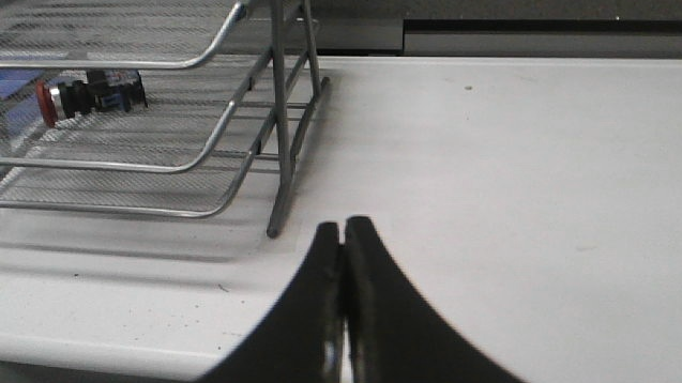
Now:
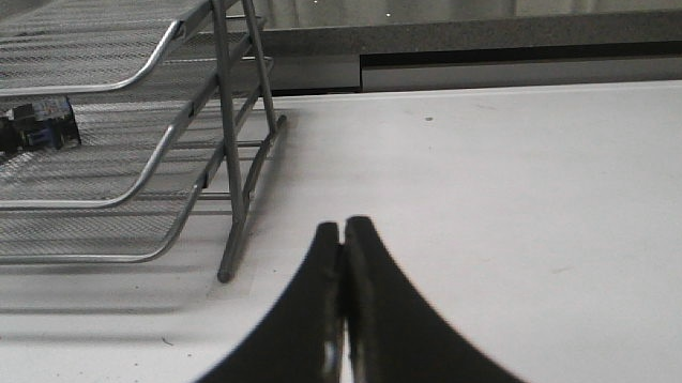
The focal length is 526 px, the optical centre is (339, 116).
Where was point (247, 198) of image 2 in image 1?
[294, 160]
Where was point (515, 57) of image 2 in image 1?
[561, 28]
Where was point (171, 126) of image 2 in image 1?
[232, 101]
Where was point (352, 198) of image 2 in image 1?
[390, 165]
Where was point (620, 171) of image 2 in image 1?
[654, 155]
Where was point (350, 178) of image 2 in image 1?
[389, 145]
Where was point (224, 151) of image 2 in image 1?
[275, 118]
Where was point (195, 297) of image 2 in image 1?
[246, 250]
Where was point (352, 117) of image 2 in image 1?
[393, 82]
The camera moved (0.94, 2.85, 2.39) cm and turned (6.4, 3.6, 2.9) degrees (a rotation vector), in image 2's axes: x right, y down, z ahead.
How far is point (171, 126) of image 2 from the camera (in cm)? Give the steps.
In image 1: (232, 101)
Lens distortion: small
Without the rotation = (232, 101) rotated by (-6.4, -3.6, -2.9) degrees = (197, 166)
Parallax in y = 166 - 126 = 40 px
Pixels from centre = 166 - 116 = 50 px
Depth = (focal length * move down - pixels from centre * move ahead) / parallax = (526 * 2.85 - 50 * 2.39) / 40 = (1499.1 - 119.5) / 40 = 1379.6 / 40 = 34.5 cm
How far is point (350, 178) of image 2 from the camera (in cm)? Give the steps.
In image 1: (389, 145)
Lens distortion: small
Without the rotation = (389, 145) rotated by (-6.4, -3.6, -2.9) degrees = (359, 203)
Parallax in y = 203 - 178 = 25 px
Pixels from centre = 203 - 116 = 87 px
Depth = (focal length * move down - pixels from centre * move ahead) / parallax = (526 * 2.85 - 87 * 2.39) / 25 = (1499.1 - 207.93) / 25 = 1291.17 / 25 = 51.6 cm
